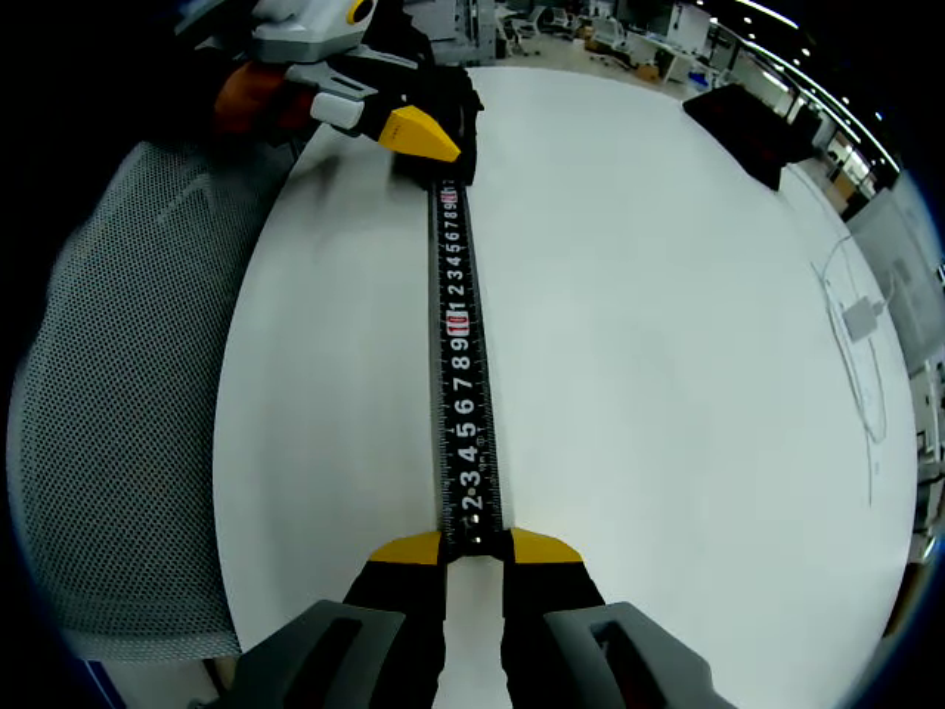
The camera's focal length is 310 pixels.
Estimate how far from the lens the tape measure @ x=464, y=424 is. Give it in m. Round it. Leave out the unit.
0.12
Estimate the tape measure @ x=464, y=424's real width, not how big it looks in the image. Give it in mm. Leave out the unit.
22
